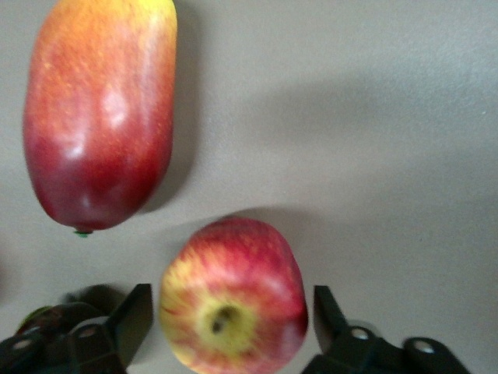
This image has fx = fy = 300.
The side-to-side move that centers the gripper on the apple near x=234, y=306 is 4 millimeters right.
